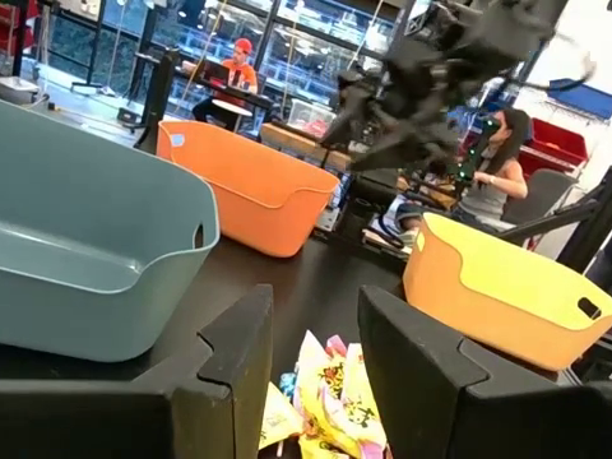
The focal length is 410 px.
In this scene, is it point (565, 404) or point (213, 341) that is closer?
point (565, 404)

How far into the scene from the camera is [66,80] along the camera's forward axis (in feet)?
14.136

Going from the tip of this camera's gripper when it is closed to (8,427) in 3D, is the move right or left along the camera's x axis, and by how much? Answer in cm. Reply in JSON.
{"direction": "left", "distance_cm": 2.8}

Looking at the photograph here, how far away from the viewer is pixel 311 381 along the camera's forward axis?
35.3cm

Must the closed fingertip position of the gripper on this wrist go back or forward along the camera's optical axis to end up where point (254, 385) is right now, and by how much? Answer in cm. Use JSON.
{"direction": "back", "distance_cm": 3.3}

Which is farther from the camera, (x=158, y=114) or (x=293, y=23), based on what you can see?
(x=293, y=23)

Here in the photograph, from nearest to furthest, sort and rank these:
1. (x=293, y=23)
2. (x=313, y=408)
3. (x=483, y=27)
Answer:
(x=313, y=408) → (x=483, y=27) → (x=293, y=23)

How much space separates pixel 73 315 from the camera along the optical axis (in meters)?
0.268

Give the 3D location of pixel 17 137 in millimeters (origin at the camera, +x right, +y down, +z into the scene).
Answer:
(-269, -86, 364)

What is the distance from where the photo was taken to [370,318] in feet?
0.308

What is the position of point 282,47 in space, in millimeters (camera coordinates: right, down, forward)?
(-244, -1820, 4143)

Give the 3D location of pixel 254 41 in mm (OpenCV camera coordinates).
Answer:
(-524, -1883, 4119)

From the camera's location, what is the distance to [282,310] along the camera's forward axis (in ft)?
1.583

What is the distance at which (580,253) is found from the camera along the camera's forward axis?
0.734 m

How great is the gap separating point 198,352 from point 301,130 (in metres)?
2.350

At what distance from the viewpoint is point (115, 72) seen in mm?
4281

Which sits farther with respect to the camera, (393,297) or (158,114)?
(158,114)

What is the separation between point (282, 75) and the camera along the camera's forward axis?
421.1cm

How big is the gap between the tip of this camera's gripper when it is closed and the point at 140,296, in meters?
0.207

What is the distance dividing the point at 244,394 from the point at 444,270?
21.72 inches

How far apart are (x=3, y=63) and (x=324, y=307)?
5.149 m

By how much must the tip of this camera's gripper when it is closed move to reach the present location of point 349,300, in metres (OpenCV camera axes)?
(0.057, 0.078, 0.467)

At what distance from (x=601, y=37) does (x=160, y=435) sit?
5172 mm

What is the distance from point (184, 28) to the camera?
13.426 feet

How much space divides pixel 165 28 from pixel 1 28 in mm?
1700

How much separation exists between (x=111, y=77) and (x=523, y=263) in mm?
4652

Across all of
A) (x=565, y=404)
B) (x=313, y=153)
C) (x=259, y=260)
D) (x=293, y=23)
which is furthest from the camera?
(x=293, y=23)
